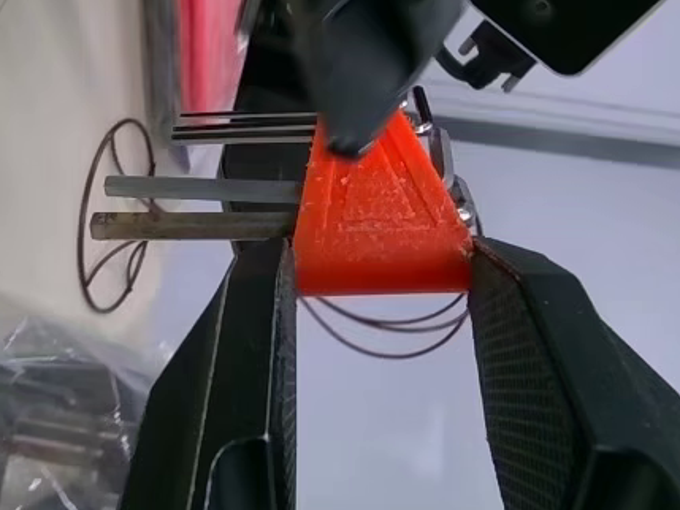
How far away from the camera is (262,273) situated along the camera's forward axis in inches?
3.28

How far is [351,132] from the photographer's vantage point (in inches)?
3.93

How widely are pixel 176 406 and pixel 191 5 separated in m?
0.406

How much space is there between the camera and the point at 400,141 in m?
0.116

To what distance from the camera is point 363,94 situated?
0.311 ft

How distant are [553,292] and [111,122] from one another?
423 millimetres

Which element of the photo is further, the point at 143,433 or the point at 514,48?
the point at 514,48

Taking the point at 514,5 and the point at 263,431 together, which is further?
the point at 514,5

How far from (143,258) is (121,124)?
17.5 centimetres

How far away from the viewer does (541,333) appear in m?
0.072

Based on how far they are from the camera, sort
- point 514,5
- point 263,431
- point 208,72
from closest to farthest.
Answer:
1. point 263,431
2. point 514,5
3. point 208,72

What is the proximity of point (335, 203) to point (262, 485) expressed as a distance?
51mm

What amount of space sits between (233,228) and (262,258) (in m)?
0.035

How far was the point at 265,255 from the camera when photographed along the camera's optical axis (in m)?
0.088

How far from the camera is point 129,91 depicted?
0.463 metres

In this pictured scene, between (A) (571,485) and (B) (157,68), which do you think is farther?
(B) (157,68)

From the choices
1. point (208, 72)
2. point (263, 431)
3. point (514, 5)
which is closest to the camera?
point (263, 431)

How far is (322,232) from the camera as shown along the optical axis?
9.8cm

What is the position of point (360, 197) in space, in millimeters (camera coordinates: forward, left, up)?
(104, -3, 10)

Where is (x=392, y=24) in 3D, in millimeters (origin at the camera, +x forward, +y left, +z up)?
(85, -7, 32)

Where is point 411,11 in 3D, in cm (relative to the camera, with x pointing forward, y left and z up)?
(8.3, -1.0, 3.3)

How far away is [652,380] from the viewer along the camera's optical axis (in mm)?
68
